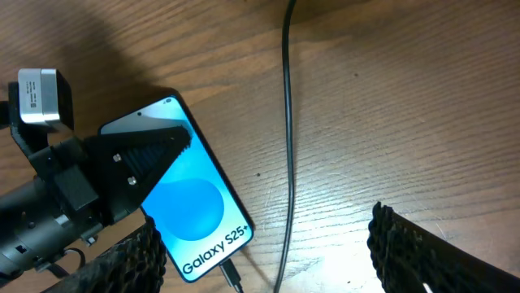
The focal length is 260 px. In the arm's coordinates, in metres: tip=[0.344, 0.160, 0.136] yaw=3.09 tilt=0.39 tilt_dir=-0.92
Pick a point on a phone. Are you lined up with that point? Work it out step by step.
Phone: at (193, 207)
Going straight down, the gripper lands at: (300, 163)
Offset right in the image ≈ -0.099 m
Offset up in the image ≈ -0.045 m
Image right, in the arm's axes = (cos(yaw), sin(yaw)) = (cos(3.09), sin(3.09)) = (-0.999, 0.052)
Image up, in the arm's axes = (-sin(yaw), cos(yaw)) = (-0.052, -0.999)
Move = offset right · image right + offset up · image up = -0.099 · (-0.999, 0.052) + (-0.045) · (-0.052, -0.999) = (0.101, 0.040) m
Target = tip + move = (0.344, 0.160) + (0.101, 0.040) = (0.445, 0.200) m
Length of the move = √(0.101² + 0.040²) = 0.109 m
Lined up (within 0.02 m)? 0.109 ≥ 0.02, so no
